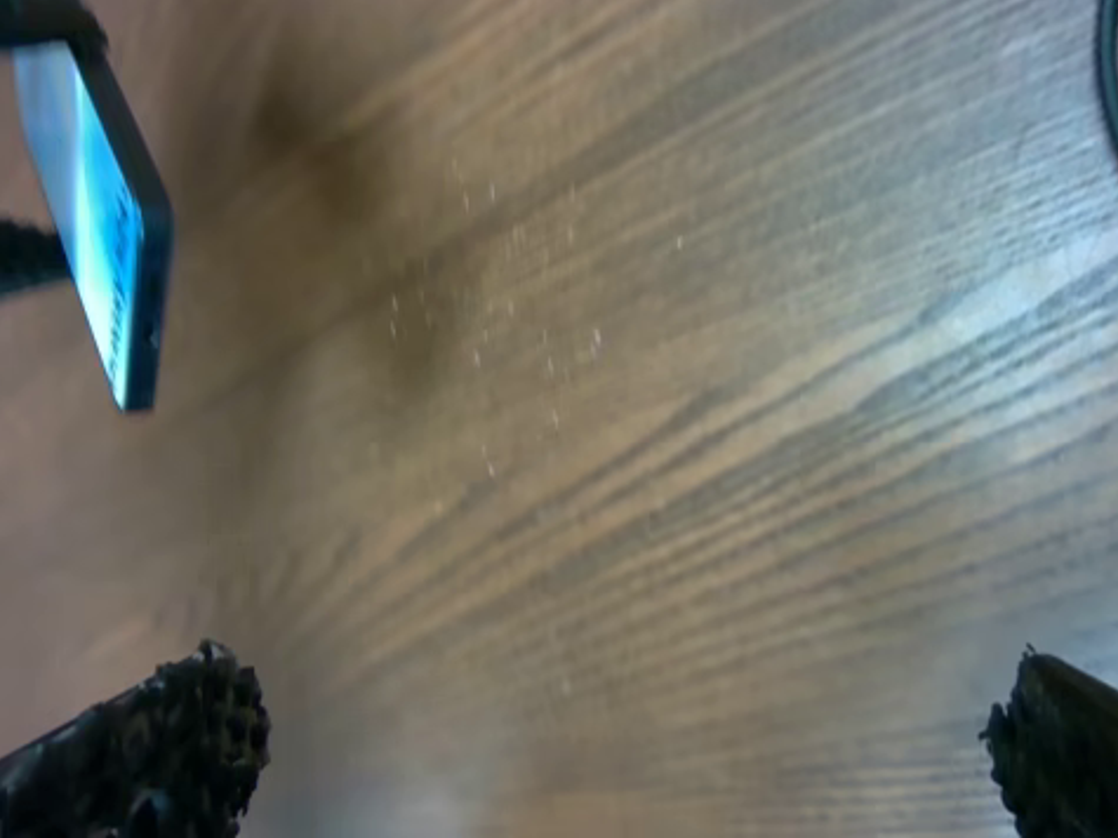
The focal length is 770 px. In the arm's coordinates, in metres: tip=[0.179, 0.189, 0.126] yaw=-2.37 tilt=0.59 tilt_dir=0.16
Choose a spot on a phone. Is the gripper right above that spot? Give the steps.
Phone: at (102, 187)
Spot straight below the gripper: (882, 493)
Gap right in the image ≈ -0.175 m
Gap up in the image ≈ 0.081 m
Image right, in the arm's axes = (cos(yaw), sin(yaw)) = (cos(-2.37), sin(-2.37)) = (-0.717, -0.697)
Image up, in the arm's axes = (-sin(yaw), cos(yaw)) = (0.697, -0.717)
Move = gap right × image right + gap up × image up = -0.175 × (-0.717, -0.697) + 0.081 × (0.697, -0.717) = (0.182, 0.064) m
New position = tip + move = (0.179, 0.189) + (0.182, 0.064) = (0.361, 0.253) m
Length of the move = √(0.182² + 0.064²) = 0.193 m
Lined up (within 0.02 m)? 0.193 ≥ 0.02, so no
